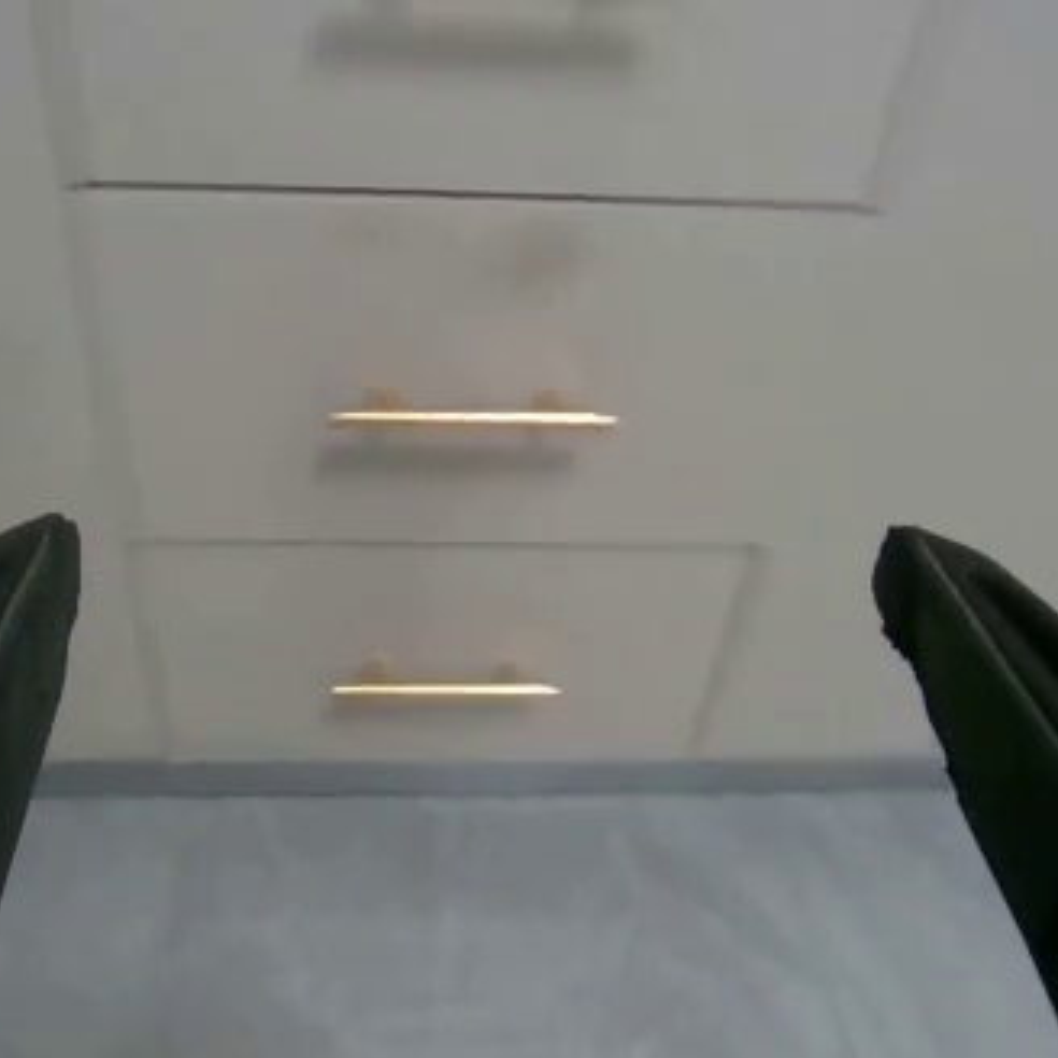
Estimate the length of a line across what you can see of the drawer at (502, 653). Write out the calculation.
Physical span ≈ 39.8 cm
Endpoints: (156, 653), (714, 653)
Apparent span = 714 - 156 = 558 px
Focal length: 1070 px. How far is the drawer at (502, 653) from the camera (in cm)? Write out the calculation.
Depth = focal length * physical span / apparent span = 1070 * 39.8 / 558 = 76.3 cm
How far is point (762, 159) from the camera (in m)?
0.518
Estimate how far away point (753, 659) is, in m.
0.778
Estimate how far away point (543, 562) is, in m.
0.701
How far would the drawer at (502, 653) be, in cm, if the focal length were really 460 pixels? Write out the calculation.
Depth = focal length * physical span / apparent span = 460 * 39.8 / 558 = 32.8 cm
